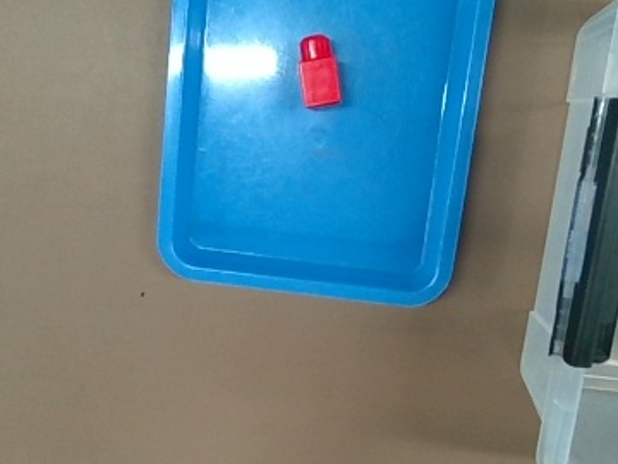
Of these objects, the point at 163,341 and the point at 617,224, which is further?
the point at 163,341

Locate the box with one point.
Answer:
[579,421]

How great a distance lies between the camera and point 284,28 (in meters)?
0.589

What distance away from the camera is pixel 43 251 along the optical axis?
0.630 meters

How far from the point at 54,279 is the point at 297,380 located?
254mm

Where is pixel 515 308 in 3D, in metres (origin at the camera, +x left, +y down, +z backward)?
(-0.194, 0.072, -0.620)

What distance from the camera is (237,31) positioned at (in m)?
0.591

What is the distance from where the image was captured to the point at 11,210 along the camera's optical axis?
62.6 centimetres

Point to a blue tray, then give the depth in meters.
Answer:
[203,110], 0.603 meters

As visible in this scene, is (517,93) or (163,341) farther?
(163,341)

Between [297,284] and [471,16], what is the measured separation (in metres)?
0.271

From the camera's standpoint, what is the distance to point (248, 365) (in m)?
0.640

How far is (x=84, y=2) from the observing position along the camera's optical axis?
0.595m

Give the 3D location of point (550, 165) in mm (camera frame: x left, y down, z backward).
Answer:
(-216, -58, -599)

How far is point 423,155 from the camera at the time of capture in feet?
1.970

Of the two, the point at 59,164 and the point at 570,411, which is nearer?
the point at 570,411

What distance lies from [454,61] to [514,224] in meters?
0.155

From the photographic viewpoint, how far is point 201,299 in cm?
63.1

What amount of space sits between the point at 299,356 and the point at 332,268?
0.094 m
